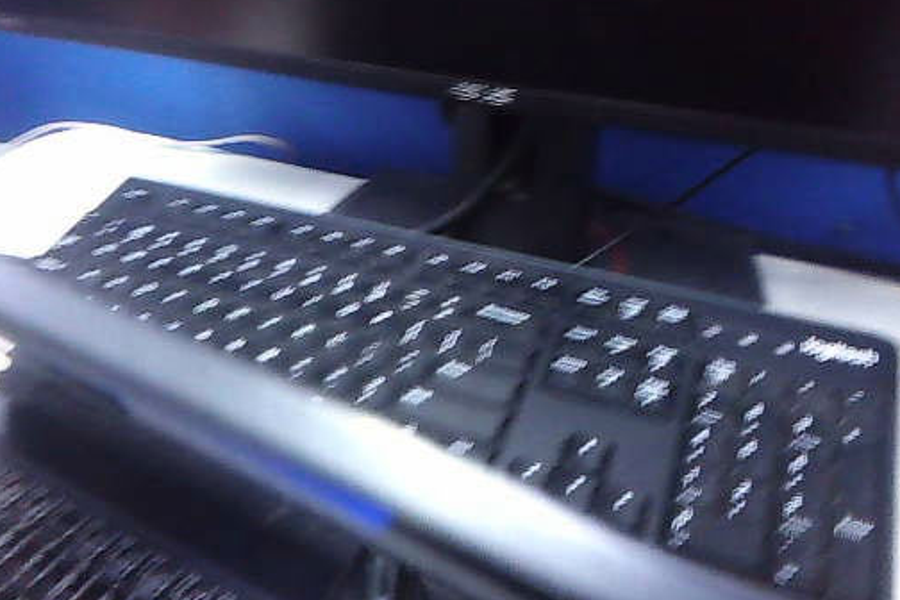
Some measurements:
find the forward offset of the keyboard at (716, 427) from the fingertips along the tool axis
A rough figure will do.
19 cm
sideways move needed to align with the keyboard at (716, 427)? A rough figure will do.
11 cm right
